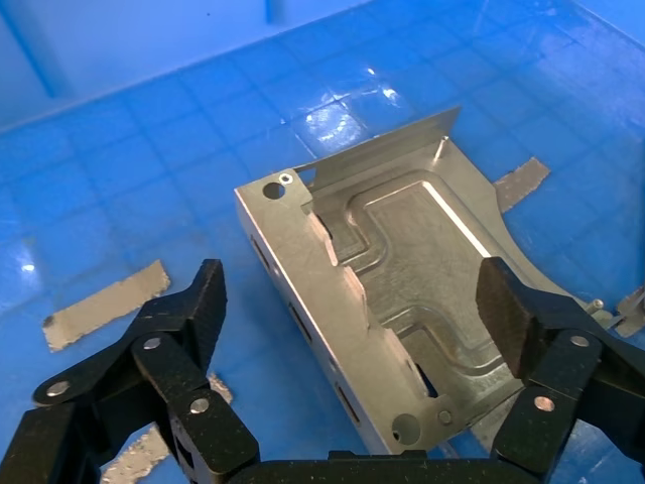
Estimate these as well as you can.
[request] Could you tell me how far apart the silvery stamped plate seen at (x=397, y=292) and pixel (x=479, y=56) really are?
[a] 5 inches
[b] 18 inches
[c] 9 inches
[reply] c
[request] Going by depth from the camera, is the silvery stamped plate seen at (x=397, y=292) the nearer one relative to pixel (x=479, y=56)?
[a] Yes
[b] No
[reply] a
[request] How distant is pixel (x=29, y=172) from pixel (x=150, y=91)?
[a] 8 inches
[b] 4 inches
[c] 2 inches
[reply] b
